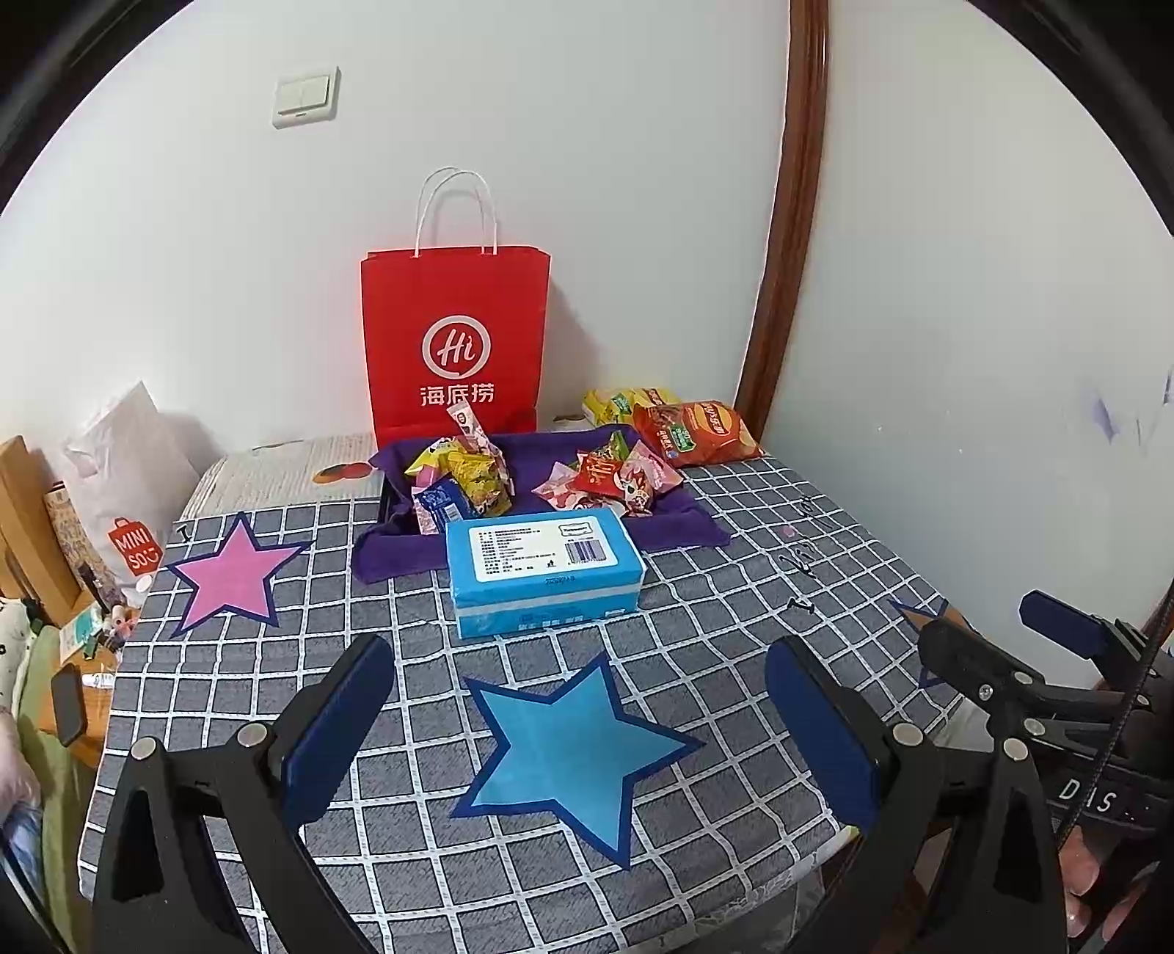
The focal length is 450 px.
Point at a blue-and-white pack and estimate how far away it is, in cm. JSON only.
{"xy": [527, 571], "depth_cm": 34.7}
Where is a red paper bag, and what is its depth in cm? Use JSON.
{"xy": [454, 323], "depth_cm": 49.0}
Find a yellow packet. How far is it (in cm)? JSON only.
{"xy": [601, 405], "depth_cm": 68.8}
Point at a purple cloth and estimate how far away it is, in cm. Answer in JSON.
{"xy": [393, 548], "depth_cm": 39.1}
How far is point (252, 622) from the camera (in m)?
0.322
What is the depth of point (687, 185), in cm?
57.8
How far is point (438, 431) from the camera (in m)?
0.575
